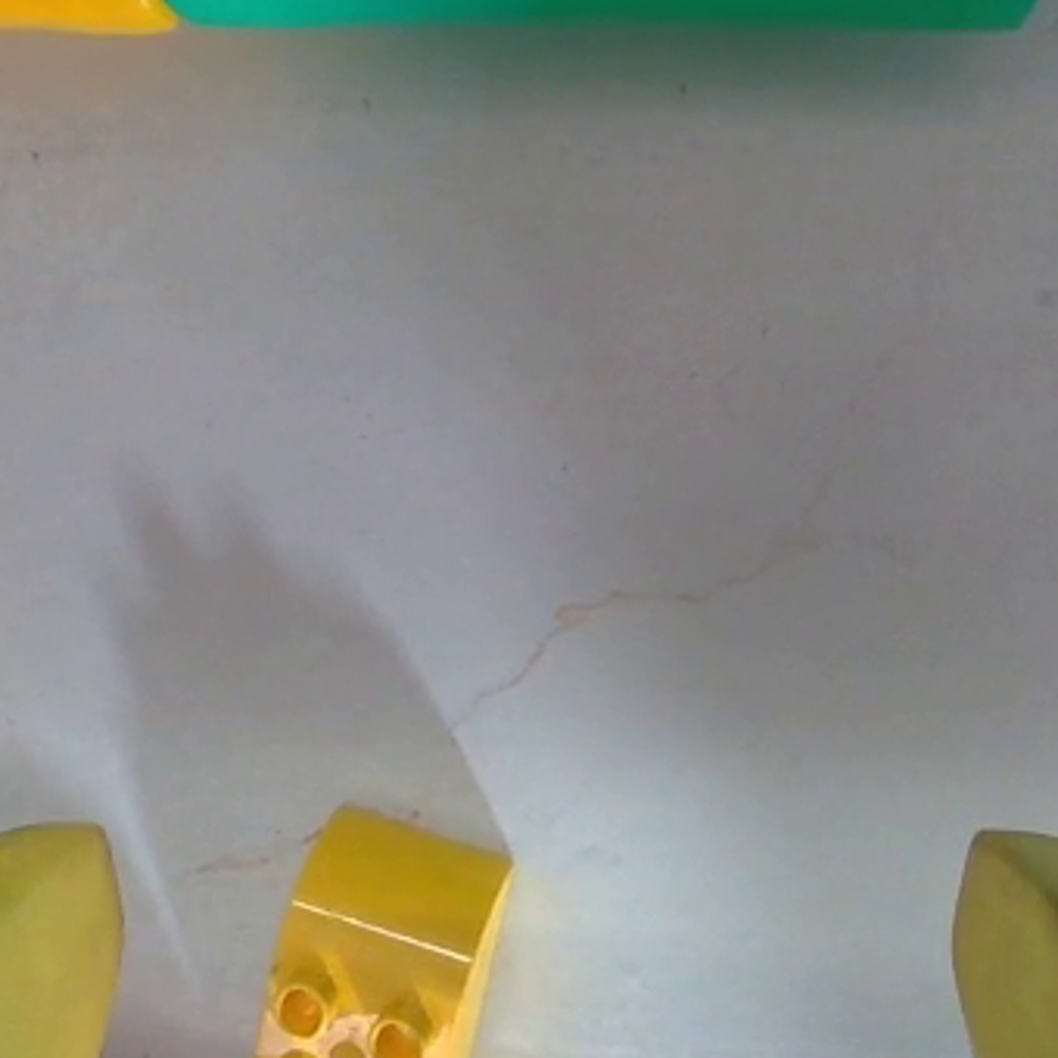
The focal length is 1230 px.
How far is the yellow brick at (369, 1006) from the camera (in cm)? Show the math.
Physical span ≈ 3.2 cm
Edge pixels: (270, 985), (473, 1030)
Span in the image = √((473 - 270)² + (1030 - 985)²) = 208 px
Depth = focal length × physical span / span in the image = 1230 × 3.2 / 208 = 18.9 cm
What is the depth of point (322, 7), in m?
0.169
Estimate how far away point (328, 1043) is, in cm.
19.0
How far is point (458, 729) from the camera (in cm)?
20.5
